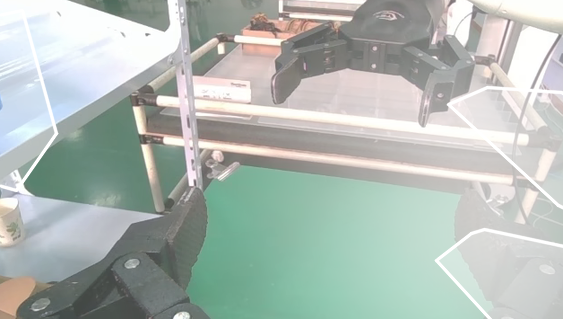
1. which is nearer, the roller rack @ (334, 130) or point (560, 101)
the roller rack @ (334, 130)
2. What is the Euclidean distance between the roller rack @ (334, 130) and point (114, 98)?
63.9 cm
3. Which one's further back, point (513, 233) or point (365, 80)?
point (365, 80)
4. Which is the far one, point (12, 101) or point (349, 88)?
point (349, 88)
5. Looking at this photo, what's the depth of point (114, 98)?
49.5 cm
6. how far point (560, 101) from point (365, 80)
263.0 cm
